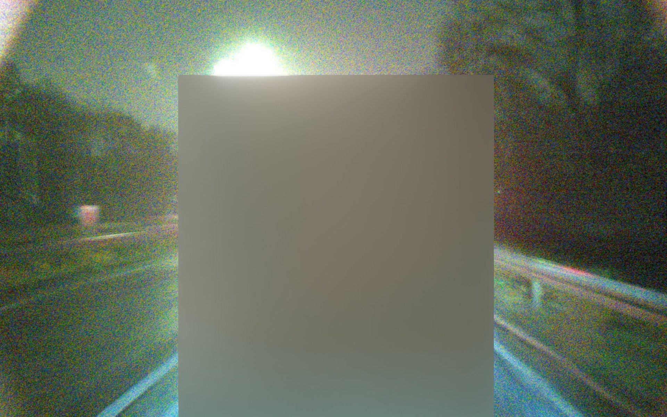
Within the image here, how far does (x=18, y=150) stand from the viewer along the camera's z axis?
31.8 metres

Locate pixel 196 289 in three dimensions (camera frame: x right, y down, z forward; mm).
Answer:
(-2661, 1498, 10459)

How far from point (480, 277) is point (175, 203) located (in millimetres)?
58530

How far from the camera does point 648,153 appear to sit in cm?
1127

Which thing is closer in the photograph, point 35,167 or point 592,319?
point 592,319

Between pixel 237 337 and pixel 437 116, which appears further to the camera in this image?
pixel 437 116

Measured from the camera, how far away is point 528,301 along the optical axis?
29.0 ft

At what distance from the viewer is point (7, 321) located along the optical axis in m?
7.54

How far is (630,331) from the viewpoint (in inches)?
274

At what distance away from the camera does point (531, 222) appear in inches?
725

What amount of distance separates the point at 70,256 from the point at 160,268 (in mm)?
2129

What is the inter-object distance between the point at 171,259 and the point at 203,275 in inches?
163

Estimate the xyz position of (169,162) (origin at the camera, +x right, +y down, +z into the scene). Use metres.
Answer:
(-20.10, -4.79, 66.51)

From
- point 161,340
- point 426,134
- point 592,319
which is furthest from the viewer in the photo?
point 426,134

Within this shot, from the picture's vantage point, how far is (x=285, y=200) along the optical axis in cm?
6678

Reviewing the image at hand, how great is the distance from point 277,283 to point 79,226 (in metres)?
30.7

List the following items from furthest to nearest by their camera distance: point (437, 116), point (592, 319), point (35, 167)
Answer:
point (35, 167), point (437, 116), point (592, 319)

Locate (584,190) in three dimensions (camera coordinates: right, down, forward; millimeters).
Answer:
(6656, -383, 15217)

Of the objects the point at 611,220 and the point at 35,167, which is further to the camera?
the point at 35,167

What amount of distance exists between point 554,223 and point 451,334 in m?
11.1

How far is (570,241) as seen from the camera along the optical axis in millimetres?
14043

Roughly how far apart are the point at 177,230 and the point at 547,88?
15.1 metres

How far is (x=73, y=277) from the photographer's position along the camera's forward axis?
12.0 m
